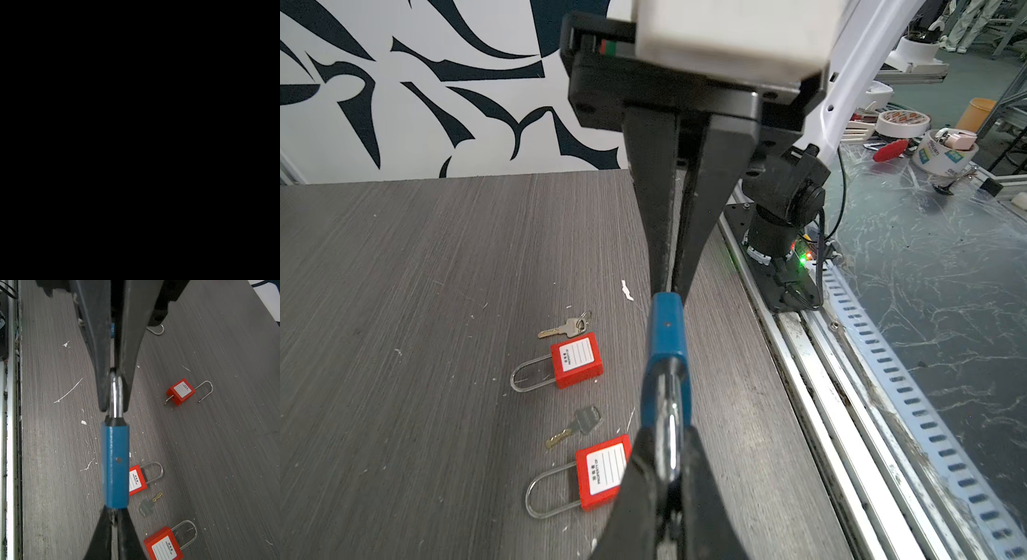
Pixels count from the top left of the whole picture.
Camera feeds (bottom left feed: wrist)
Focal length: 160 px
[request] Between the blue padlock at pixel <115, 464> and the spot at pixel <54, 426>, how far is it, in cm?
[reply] Estimated: 25.9 cm.
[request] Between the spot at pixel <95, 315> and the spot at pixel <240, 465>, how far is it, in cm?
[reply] Estimated: 36.9 cm.
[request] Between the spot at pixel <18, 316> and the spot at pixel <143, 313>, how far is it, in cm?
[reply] Estimated: 44.4 cm.
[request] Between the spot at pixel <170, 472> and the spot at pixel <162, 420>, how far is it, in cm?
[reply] Estimated: 9.8 cm.
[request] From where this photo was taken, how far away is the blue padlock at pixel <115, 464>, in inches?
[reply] Approximately 3.0 in.
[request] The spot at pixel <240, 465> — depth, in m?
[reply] It's about 0.344 m away.
